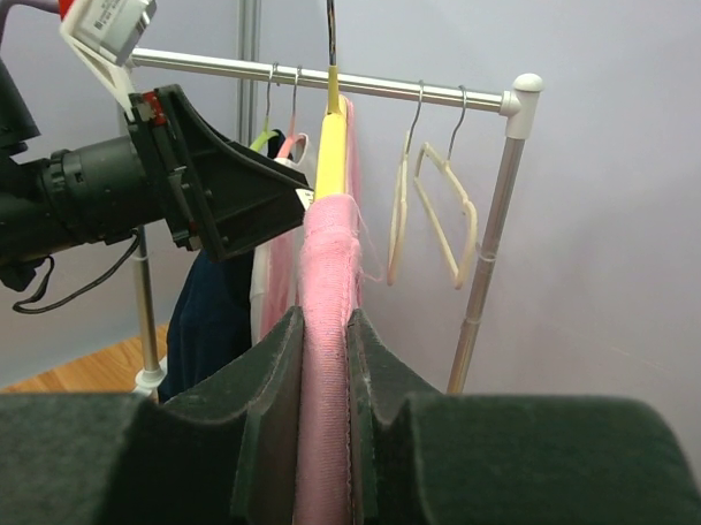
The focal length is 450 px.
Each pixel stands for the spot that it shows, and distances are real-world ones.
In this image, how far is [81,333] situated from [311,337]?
0.905 m

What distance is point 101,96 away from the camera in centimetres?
73.6

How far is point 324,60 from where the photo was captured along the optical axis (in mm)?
829

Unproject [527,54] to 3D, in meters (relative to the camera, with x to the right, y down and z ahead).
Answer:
(0.244, -0.286, 0.612)

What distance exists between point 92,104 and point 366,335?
0.800 metres

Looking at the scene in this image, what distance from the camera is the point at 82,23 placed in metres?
0.236

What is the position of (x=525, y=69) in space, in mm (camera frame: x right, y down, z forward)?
(243, -268, 619)

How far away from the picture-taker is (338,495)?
3.99 inches

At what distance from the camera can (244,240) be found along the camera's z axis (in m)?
0.281

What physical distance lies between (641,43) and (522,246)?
29.6cm

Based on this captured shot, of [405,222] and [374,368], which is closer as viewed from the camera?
[374,368]

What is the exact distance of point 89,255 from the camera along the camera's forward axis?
0.822 metres

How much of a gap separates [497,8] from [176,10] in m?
0.553

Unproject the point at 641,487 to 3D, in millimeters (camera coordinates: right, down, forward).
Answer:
(20, 15, 30)

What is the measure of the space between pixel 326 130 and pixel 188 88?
77.5cm

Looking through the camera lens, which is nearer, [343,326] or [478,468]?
[478,468]

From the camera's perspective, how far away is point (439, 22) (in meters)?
0.677

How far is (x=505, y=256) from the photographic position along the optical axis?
0.703 meters

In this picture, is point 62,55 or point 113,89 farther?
point 62,55

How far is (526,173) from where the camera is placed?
0.652 meters

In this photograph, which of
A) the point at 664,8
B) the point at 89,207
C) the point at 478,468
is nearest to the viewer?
the point at 478,468

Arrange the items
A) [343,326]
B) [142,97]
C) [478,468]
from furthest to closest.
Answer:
1. [142,97]
2. [343,326]
3. [478,468]

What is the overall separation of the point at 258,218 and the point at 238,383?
0.209 meters
